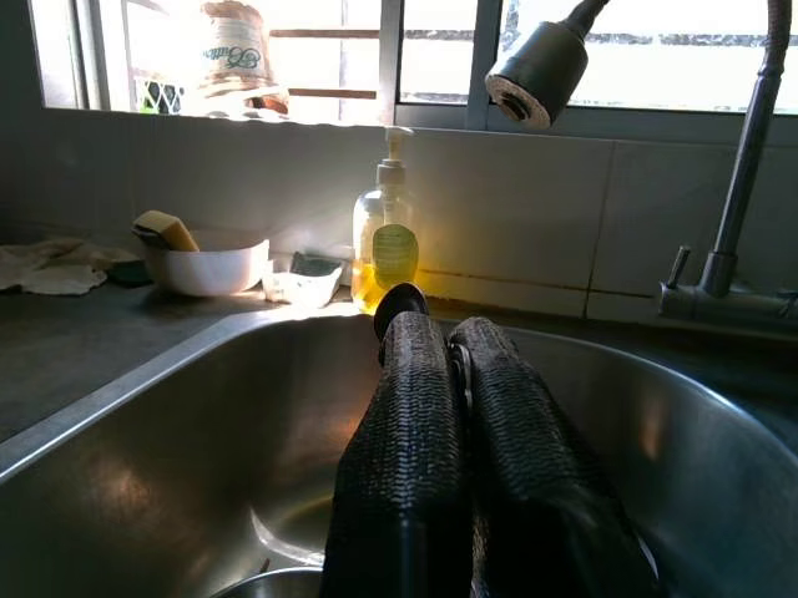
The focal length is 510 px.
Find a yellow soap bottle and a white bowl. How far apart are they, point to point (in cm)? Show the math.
Yellow soap bottle: pixel (383, 237), depth ≈ 51.7 cm
White bowl: pixel (231, 264), depth ≈ 54.3 cm
Gap across the image ≈ 16.7 cm
Depth gap = 54.3 − 51.7 = 2.6 cm
Straight-line distance = √(gap across the image² + depth gap²) = √(16.7² + 2.6²) = 16.9 cm
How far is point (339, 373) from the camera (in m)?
0.54
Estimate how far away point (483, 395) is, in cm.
7.3
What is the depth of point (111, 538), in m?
0.33
